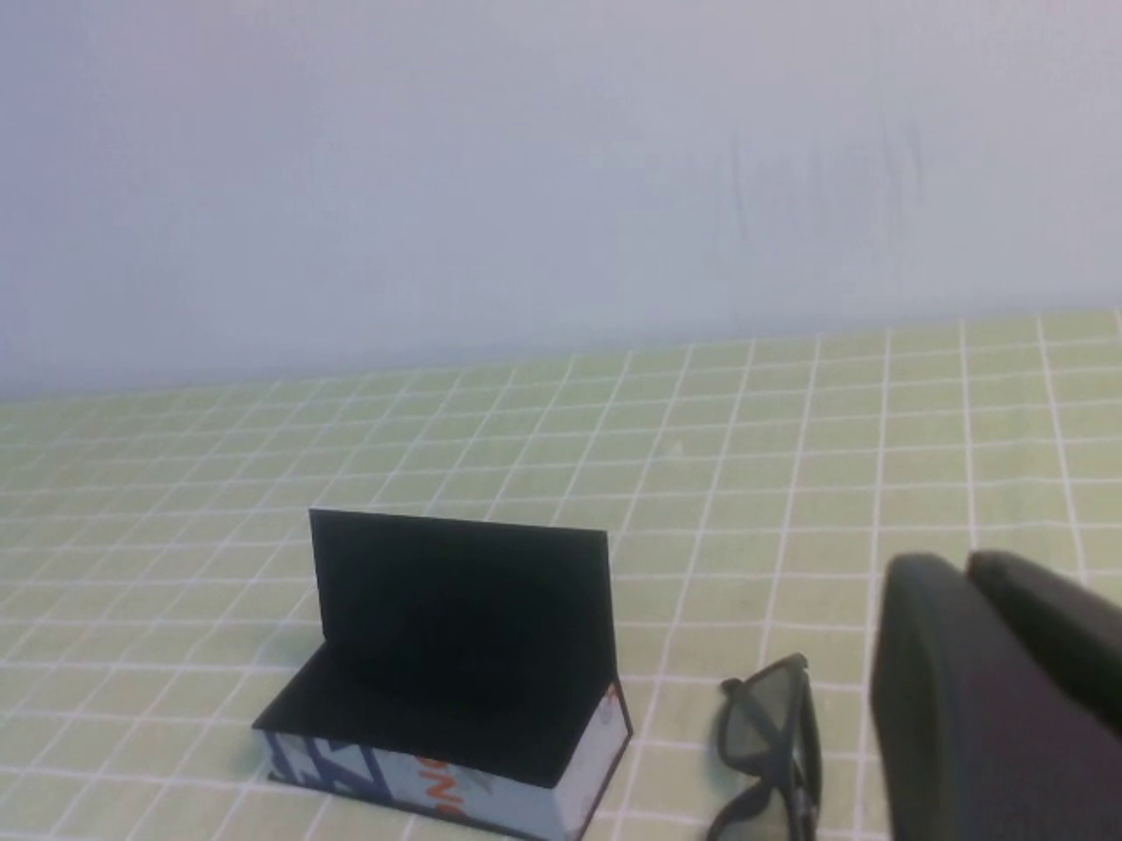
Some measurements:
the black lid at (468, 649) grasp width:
10.4 cm
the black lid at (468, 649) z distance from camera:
49.5 cm
